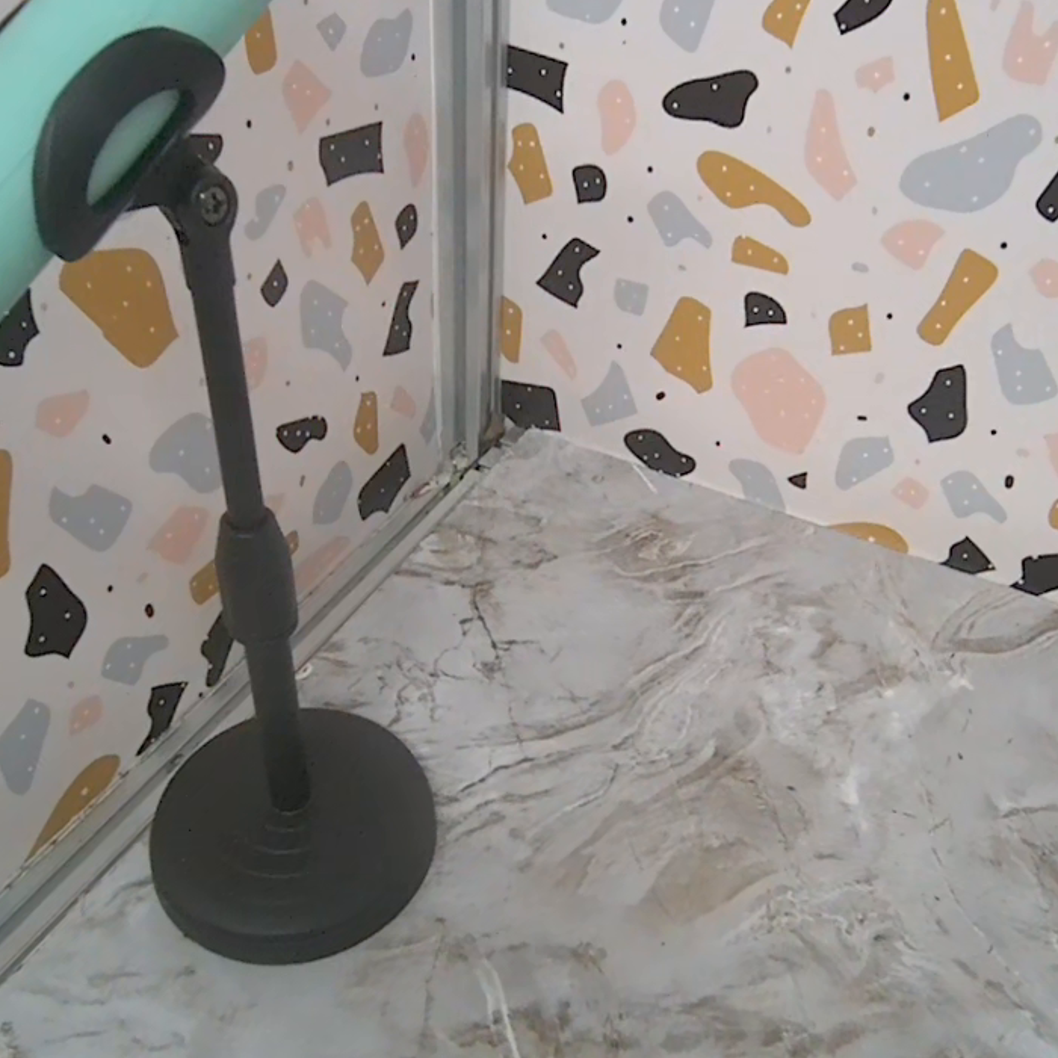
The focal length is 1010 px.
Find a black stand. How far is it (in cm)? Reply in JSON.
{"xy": [300, 807], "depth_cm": 41.0}
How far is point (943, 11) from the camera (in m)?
0.457
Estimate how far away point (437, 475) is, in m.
0.662
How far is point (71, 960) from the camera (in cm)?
38.1
